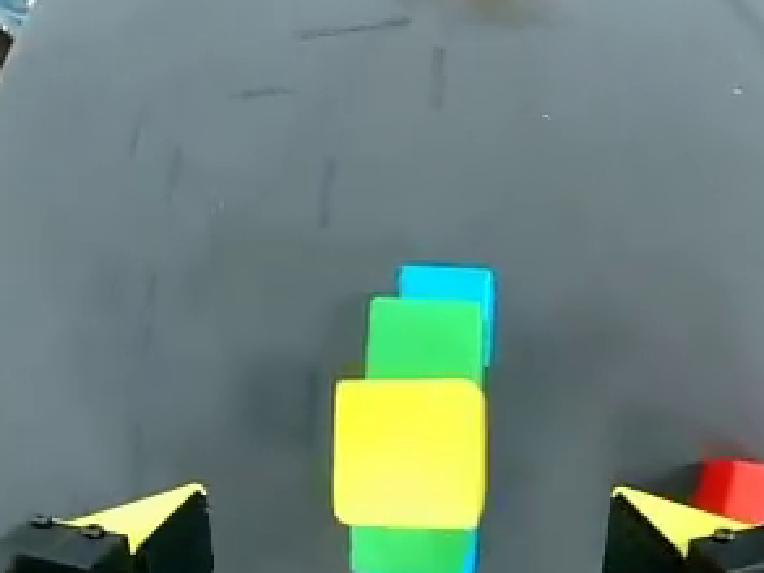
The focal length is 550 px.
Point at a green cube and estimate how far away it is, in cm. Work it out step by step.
Location: (418, 337)
Edge pixels: (369, 337), (484, 341)
Size in pixels = sqrt((484 - 369)**2 + (341 - 337)**2) = 115 px
Physical size ~ 3.1 cm
Distance = focal length * physical size / size in pixels = 550 * 3.1 / 115 = 14.8 cm
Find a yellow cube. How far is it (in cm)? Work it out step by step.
Location: (408, 433)
Edge pixels: (335, 454), (483, 454)
Size in pixels = 483 - 335 = 148 px
Physical size ~ 3.4 cm
Distance = focal length * physical size / size in pixels = 550 * 3.4 / 148 = 12.6 cm
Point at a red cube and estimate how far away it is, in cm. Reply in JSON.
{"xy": [736, 490], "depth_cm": 14.3}
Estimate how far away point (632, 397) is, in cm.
18.6
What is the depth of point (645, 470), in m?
0.18
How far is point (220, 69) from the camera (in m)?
0.26
